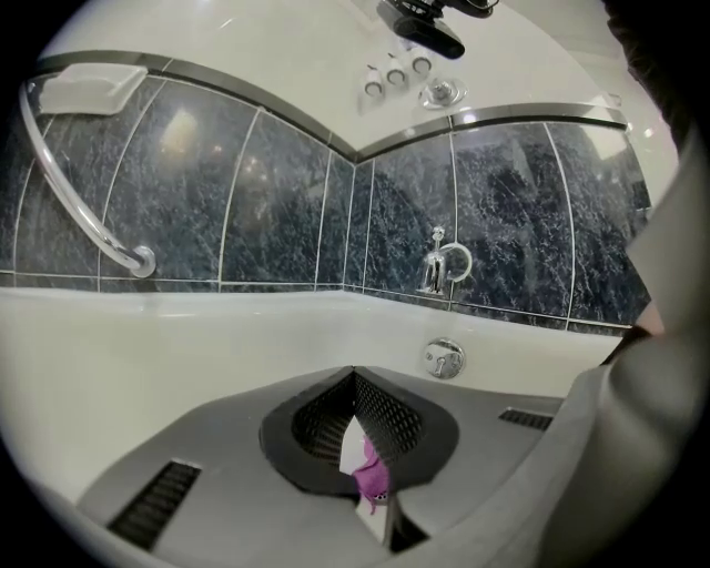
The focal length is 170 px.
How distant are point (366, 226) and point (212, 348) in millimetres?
453

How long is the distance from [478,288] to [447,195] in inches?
8.13

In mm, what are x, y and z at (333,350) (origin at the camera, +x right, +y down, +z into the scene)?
(-38, 159, 367)

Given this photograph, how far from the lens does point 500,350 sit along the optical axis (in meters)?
0.214

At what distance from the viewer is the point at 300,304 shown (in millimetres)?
352

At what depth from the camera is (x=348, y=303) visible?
41.9 centimetres

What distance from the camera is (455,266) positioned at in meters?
0.305

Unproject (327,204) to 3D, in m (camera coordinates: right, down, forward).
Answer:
(-0.062, -0.213, 0.442)

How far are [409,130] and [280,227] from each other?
436 millimetres

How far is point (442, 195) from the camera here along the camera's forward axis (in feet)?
1.050

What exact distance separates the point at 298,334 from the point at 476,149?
0.551 m

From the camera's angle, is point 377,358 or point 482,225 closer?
point 482,225

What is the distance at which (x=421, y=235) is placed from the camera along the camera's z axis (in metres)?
0.357

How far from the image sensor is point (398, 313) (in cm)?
35.5

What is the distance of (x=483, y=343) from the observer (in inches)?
9.30

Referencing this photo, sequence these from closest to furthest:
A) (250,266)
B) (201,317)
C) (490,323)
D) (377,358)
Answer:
(201,317)
(490,323)
(250,266)
(377,358)

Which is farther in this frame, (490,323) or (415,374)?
(415,374)
